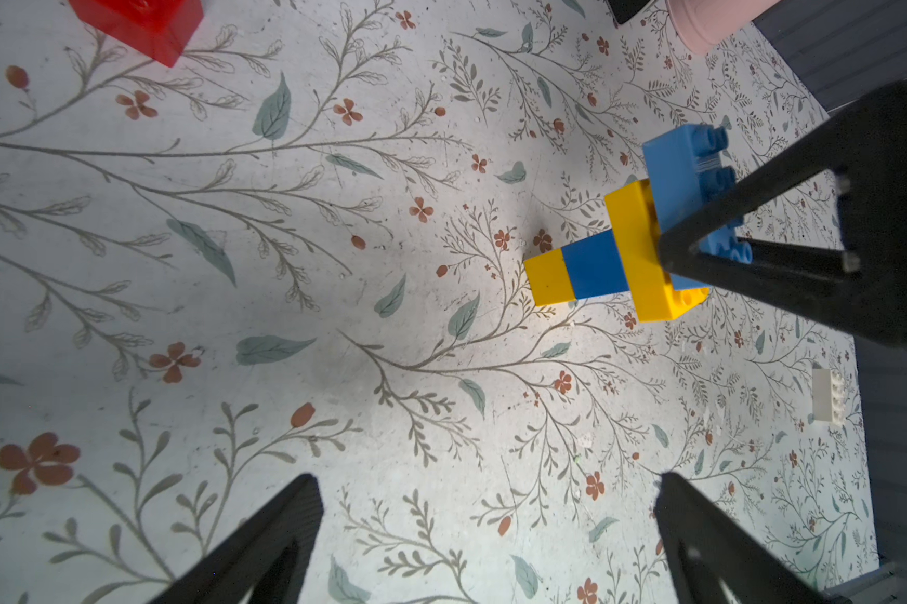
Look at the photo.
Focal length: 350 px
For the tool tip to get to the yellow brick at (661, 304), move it 0.079 m right, 0.013 m up and 0.076 m forward.
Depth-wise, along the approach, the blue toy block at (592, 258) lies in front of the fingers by 0.110 m.
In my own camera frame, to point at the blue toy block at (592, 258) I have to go up.
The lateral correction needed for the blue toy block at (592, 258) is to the right.
